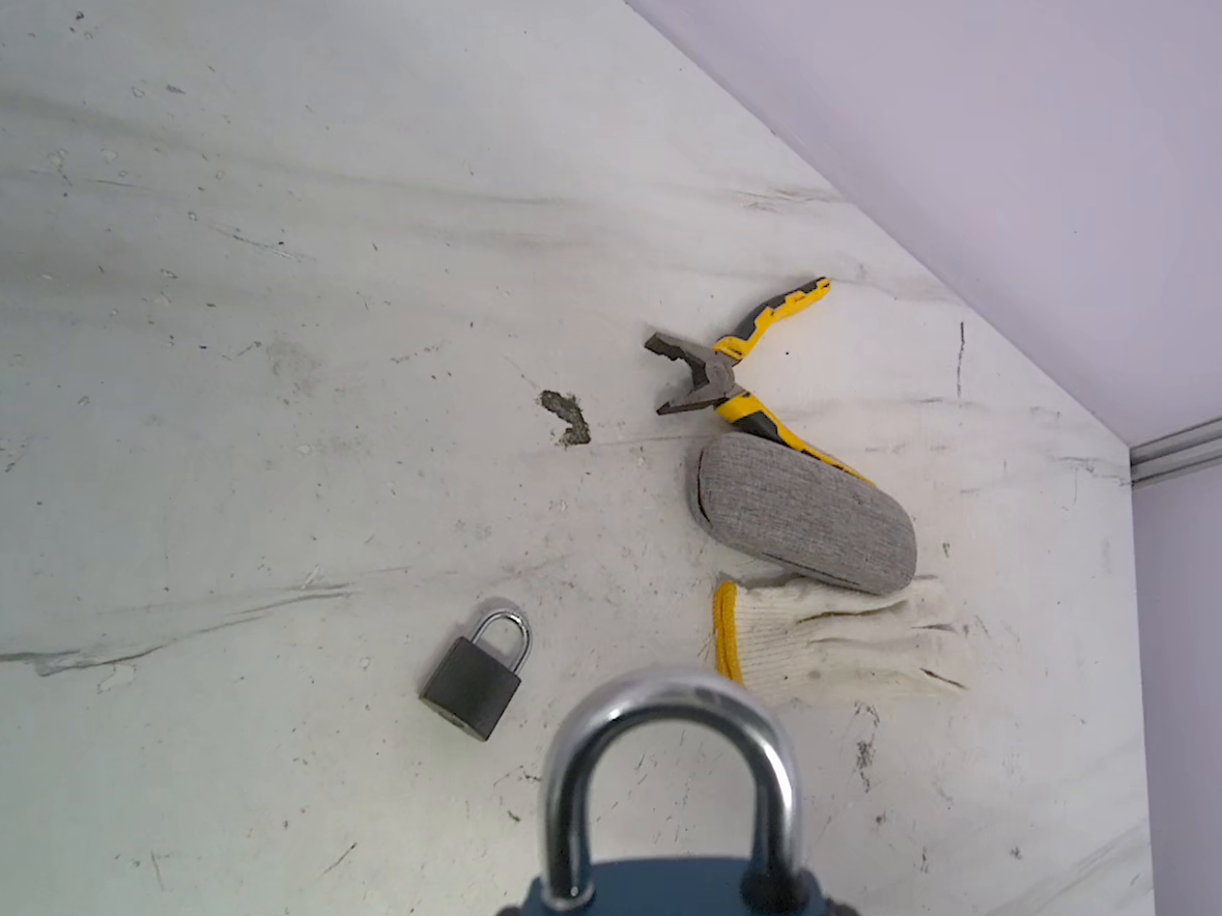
Which way should the camera pan to push the glove out of the frame as quickly as possible: left or right?
[A] left
[B] right

A

Which image direction, left or right, takes a centred tool away from the glove?
[A] left
[B] right

A

Is the lock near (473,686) less likely than the grey case near (784,505) to fit entirely within the robot hand?
[A] no
[B] yes

A

